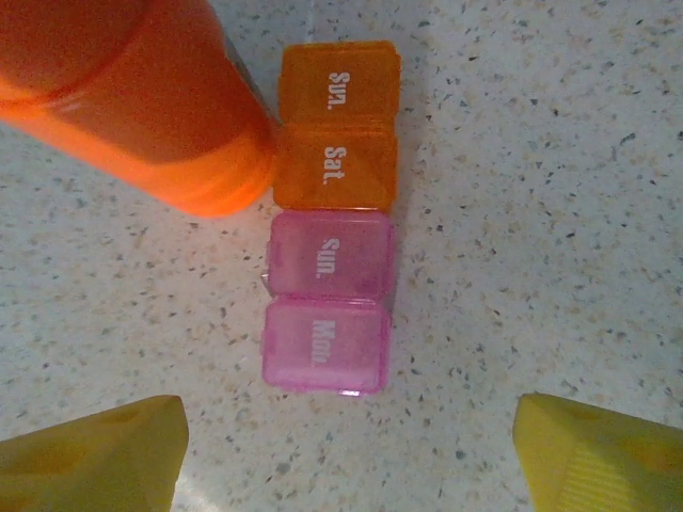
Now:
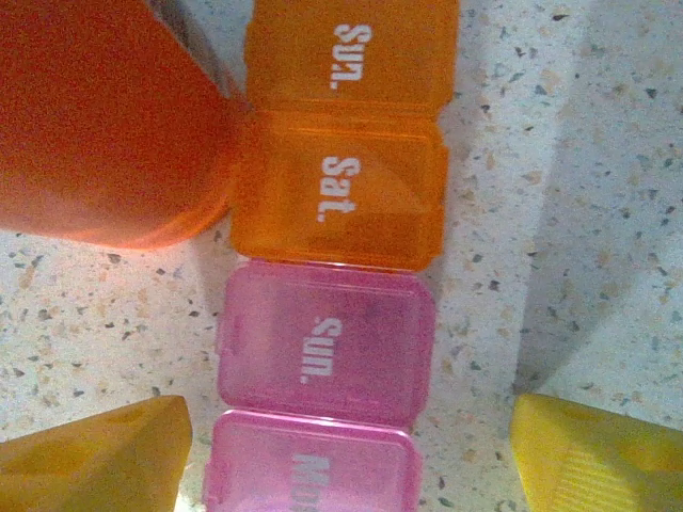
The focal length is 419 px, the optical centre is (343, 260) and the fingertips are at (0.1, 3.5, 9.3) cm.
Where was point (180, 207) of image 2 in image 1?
[238, 182]
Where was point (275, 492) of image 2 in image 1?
[304, 344]
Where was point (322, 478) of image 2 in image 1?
[330, 333]
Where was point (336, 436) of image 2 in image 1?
[338, 308]
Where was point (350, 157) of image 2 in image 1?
[340, 146]
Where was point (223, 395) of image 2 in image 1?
[270, 290]
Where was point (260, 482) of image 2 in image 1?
[295, 339]
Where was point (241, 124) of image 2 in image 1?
[277, 132]
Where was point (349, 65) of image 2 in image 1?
[338, 95]
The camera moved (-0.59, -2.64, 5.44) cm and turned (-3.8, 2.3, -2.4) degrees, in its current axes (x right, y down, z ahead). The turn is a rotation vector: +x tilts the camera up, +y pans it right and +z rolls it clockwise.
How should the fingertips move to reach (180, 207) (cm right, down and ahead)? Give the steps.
Match in image 1: (238, 182)
Lens distortion: small
Without the rotation = (238, 182) rotated by (3.8, -2.3, 2.4) degrees = (222, 147)
Disparity in y = 147 - 207 = -60 px
Pixels from centre = 147 - 260 = -113 px
Depth = (focal length · move down - pixels from centre · move ahead) / disparity = (419 · (-2.64) - (-113) · 5.44) / (-60) = (-1106.16 - (-614.72)) / (-60) = -491.44 / (-60) = 8.2 cm
Right of the camera = (x - centre x) · depth / focal length = (180 - 343) · 8.2 / 419 = -3.2 cm
Down from the camera = (y - centre y) · depth / focal length = (207 - 260) · 8.2 / 419 = -1.0 cm
Offset = (right, down, depth) - fingertips = (-3.2, -1.0, 8.2) - (0.1, 3.5, 9.3) = (-3.3, -4.5, -1.1) cm
Is that point where the fingertips would close? no
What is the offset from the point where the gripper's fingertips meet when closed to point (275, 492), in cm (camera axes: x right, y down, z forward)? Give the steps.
Match in image 1: (304, 344)
Lens distortion: small
Without the rotation = (304, 344) rotated by (3.8, -2.3, 2.4) degrees = (285, 314)
Disparity in y = 314 - 492 = -178 px
Pixels from centre = 314 - 260 = 54 px
Depth = (focal length · move down - pixels from centre · move ahead) / disparity = (419 · (-2.64) - 54 · 5.44) / (-178) = (-1106.16 - 293.76) / (-178) = -1399.92 / (-178) = 7.9 cm
Right of the camera = (x - centre x) · depth / focal length = (275 - 343) · 7.9 / 419 = -1.3 cm
Down from the camera = (y - centre y) · depth / focal length = (492 - 260) · 7.9 / 419 = 4.4 cm
Offset = (right, down, depth) - fingertips = (-1.3, 4.4, 7.9) - (0.1, 3.5, 9.3) = (-1.4, 0.9, -1.4) cm
Is that point where the fingertips would close? yes
